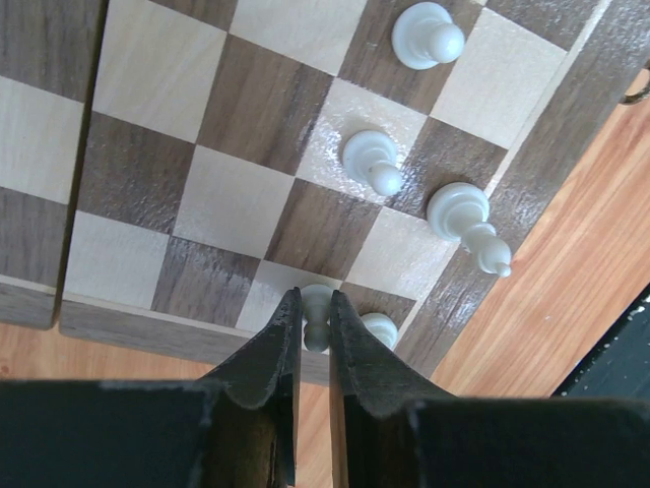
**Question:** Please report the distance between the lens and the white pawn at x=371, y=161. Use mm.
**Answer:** 123 mm

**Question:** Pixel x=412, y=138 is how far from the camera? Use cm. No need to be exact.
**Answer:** 13 cm

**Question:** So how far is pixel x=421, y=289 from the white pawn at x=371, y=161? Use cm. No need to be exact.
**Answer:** 6 cm

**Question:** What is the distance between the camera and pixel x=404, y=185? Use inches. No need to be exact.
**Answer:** 5 in

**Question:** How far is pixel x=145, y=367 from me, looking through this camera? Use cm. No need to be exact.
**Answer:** 20 cm

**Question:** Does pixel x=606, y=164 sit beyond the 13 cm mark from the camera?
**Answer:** Yes

